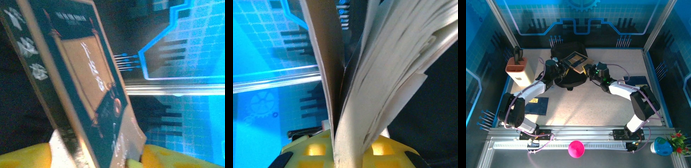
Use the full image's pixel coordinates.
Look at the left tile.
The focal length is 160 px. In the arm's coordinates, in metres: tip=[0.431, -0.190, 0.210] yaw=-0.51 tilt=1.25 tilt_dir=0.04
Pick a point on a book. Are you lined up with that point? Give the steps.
Book: at (82, 70)
Where the gripper would land, going straight down: (77, 150)
Gap right in the image ≈ 0.025 m
Gap up in the image ≈ 0.055 m
Image right, in the arm's axes = (cos(yaw), sin(yaw)) = (cos(-0.51), sin(-0.51)) = (0.873, -0.488)
Image up, in the arm's axes = (-sin(yaw), cos(yaw)) = (0.488, 0.873)
Move = gap right * image right + gap up * image up = 0.025 * (0.873, -0.488) + 0.055 * (0.488, 0.873) = (0.049, 0.036) m
Goal = tip + move = (0.431, -0.190) + (0.049, 0.036) = (0.480, -0.154) m
Length of the move = sqrt(0.049^2 + 0.036^2) = 0.061 m
Lined up (within 0.02 m)? 0.061 >= 0.02, so no
